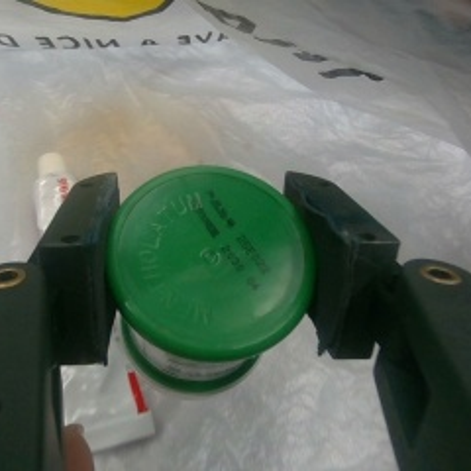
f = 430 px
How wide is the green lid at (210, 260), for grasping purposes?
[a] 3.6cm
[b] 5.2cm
a

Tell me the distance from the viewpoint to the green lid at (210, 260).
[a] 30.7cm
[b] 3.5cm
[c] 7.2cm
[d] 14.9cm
c

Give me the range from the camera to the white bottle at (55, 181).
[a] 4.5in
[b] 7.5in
b

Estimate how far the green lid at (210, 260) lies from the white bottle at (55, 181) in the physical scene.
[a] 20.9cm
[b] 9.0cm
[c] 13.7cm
c

